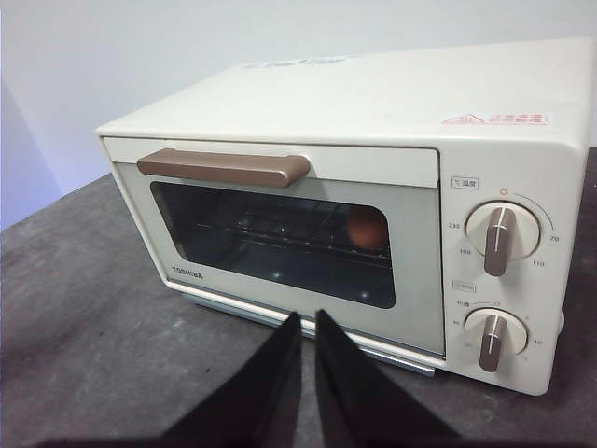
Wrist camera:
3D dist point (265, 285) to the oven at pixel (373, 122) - 19 cm
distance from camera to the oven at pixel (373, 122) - 25 cm
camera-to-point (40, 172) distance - 125 cm
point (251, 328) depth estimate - 42 cm
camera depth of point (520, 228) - 22 cm
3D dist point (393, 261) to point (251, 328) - 19 cm
